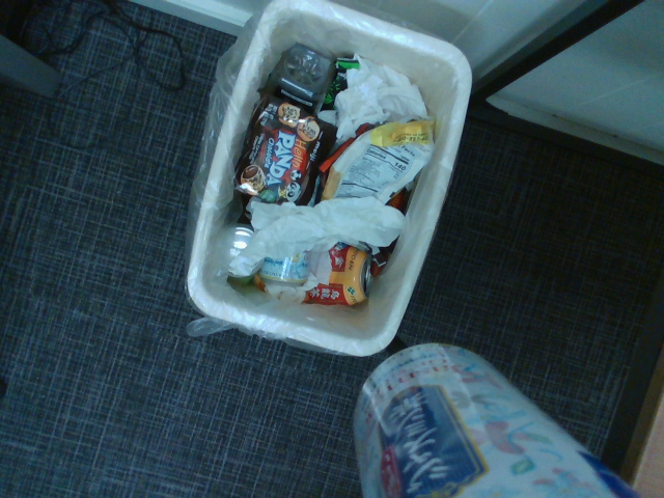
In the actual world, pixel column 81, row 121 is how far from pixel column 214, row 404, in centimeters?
That's roughly 33.4 cm.

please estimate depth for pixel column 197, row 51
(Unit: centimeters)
It's 66.9 cm away.

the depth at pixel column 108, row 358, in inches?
Around 26.9 in.

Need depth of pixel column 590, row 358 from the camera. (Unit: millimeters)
730 mm from the camera.

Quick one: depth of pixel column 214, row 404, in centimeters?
Roughly 69.6 cm.

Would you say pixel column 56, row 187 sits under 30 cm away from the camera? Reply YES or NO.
NO.

